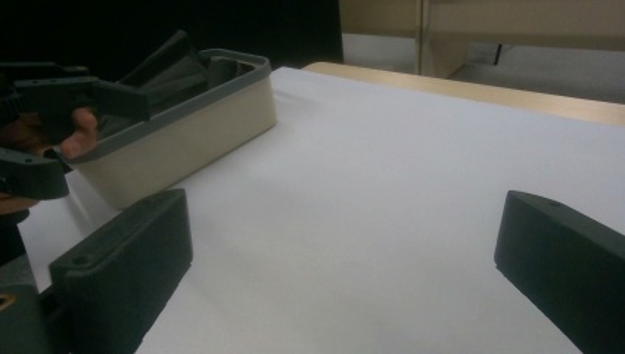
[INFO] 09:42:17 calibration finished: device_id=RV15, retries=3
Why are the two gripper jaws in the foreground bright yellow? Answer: The gripper jaws in the foreground are not bright yellow; they are dark in colour.
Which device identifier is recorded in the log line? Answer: RV15
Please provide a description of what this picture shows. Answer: The picture shows a white tabletop viewed between two dark gripper jaws, with a cream-coloured container holding dark material at the left and a hand holding a dark device beside it.
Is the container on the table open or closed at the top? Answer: The container is open at the top.
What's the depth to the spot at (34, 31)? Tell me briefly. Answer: 28.5 inches or so.
